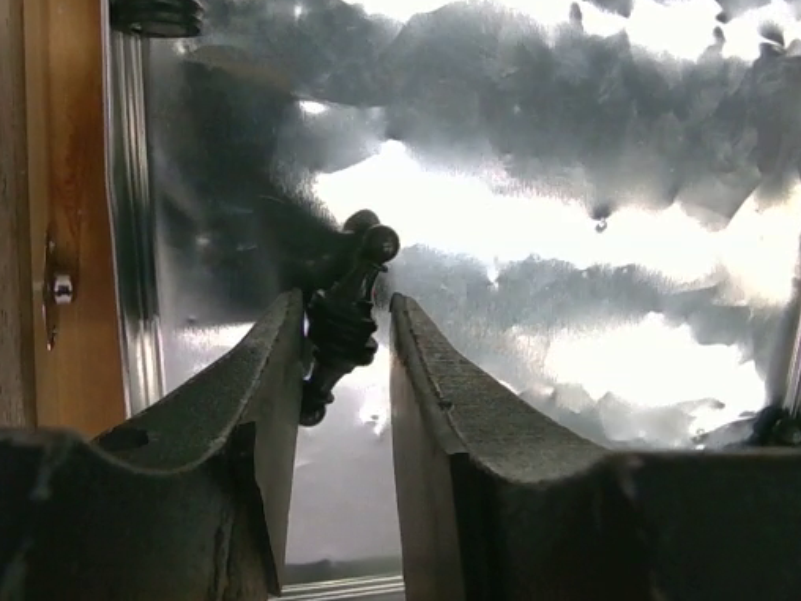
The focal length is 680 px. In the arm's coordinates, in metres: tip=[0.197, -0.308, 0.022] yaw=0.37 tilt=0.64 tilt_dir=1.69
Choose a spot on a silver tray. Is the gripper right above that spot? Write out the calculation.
Silver tray: at (551, 49)
Where the gripper would land: (346, 308)
Offset right in the picture ≈ 0.046 m
Offset up in the picture ≈ 0.056 m
Picture right, in the arm's axes = (cos(yaw), sin(yaw)) = (cos(0.37), sin(0.37)) = (0.932, 0.362)
Picture up, in the arm's axes = (-sin(yaw), cos(yaw)) = (-0.362, 0.932)
Move = offset right · picture right + offset up · picture up = 0.046 · (0.932, 0.362) + 0.056 · (-0.362, 0.932) = (0.023, 0.069) m
New position = tip + move = (0.197, -0.308) + (0.023, 0.069) = (0.220, -0.239) m
Length of the move = √(0.023² + 0.069²) = 0.073 m
Lined up (within 0.02 m)? 0.073 ≥ 0.02, so no
